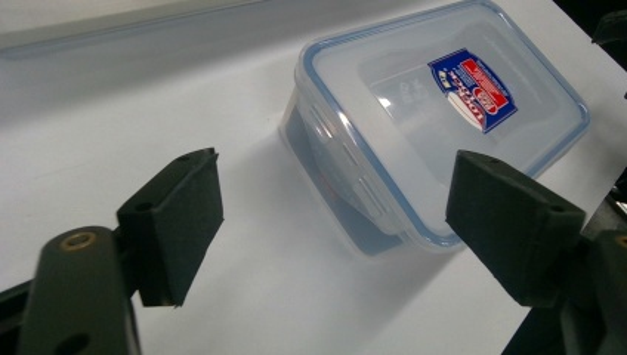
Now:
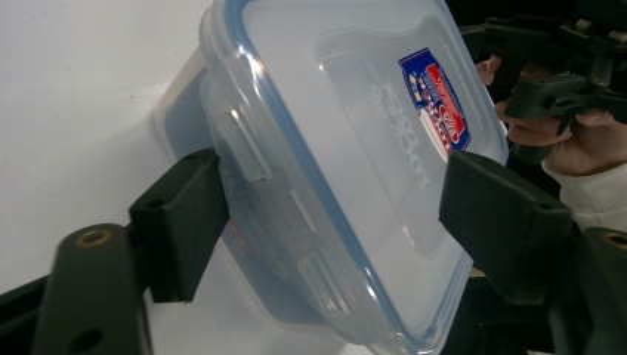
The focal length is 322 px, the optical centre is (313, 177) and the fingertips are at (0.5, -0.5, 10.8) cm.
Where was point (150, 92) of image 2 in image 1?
[277, 115]
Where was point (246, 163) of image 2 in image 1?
[323, 138]
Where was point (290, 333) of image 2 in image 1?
[376, 265]
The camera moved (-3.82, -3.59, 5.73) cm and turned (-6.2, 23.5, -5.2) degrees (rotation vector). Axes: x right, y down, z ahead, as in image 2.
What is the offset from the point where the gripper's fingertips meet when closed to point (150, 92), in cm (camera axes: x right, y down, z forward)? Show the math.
In image 1: (277, 115)
Lens distortion: small
Corrected for the turn = (277, 115) rotated by (6.2, -23.5, 5.2) degrees = (134, 55)
Shift in y = 55 − 92 = -37 px
Pixels from centre = 55 − 177 = -122 px
Depth = (focal length × move down − pixels from centre × move ahead) ÷ shift = (322 × (-3.59) − (-122) × 5.73) ÷ (-37) = (-1155.98 − (-699.06)) ÷ (-37) = -456.92 ÷ (-37) = 12.3 cm
Right of the camera = (x − centre x) × depth ÷ focal length = (150 − 313) × 12.3 ÷ 322 = -6.2 cm
Down from the camera = (y − centre y) × depth ÷ focal length = (92 − 177) × 12.3 ÷ 322 = -3.2 cm
Offset = (right, down, depth) − fingertips = (-6.2, -3.2, 12.3) − (0.5, -0.5, 10.8) = (-6.7, -2.7, 1.5) cm
Between the fingers? no
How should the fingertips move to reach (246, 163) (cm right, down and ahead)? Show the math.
In image 1: (323, 138)
Lens distortion: small
Corrected for the turn = (323, 138) rotated by (6.2, -23.5, 5.2) degrees = (189, 92)
Shift in y = 92 − 163 = -71 px
Pixels from centre = 92 − 177 = -85 px
Depth = (focal length × move down − pixels from centre × move ahead) ÷ shift = (322 × (-3.59) − (-85) × 5.73) ÷ (-71) = (-1155.98 − (-487.05)) ÷ (-71) = -668.93 ÷ (-71) = 9.4 cm
Right of the camera = (x − centre x) × depth ÷ focal length = (246 − 313) × 9.4 ÷ 322 = -2.0 cm
Down from the camera = (y − centre y) × depth ÷ focal length = (163 − 177) × 9.4 ÷ 322 = -0.4 cm
Offset = (right, down, depth) − fingertips = (-2.0, -0.4, 9.4) − (0.5, -0.5, 10.8) = (-2.5, 0.1, -1.4) cm
Between the fingers? maybe
